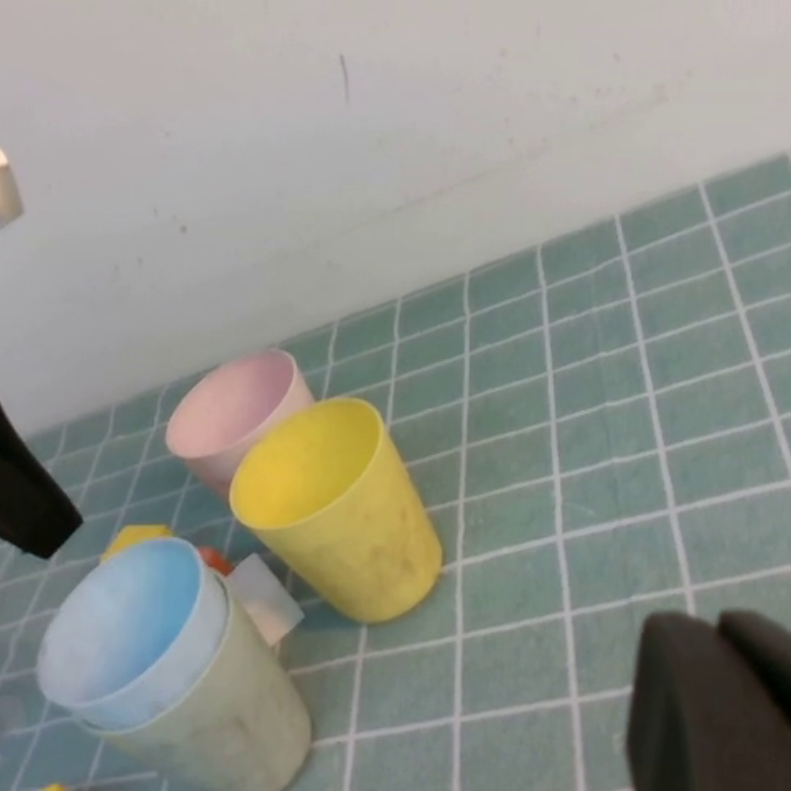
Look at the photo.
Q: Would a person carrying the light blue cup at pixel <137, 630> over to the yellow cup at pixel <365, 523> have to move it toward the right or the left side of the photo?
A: Right.
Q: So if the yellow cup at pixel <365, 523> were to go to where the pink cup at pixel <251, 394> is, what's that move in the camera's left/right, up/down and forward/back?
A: 5.6 cm left, 5.8 cm up, 13.3 cm forward.
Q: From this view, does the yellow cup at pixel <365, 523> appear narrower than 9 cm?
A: Yes.
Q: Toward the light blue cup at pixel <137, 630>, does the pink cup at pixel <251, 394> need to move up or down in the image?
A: Down.
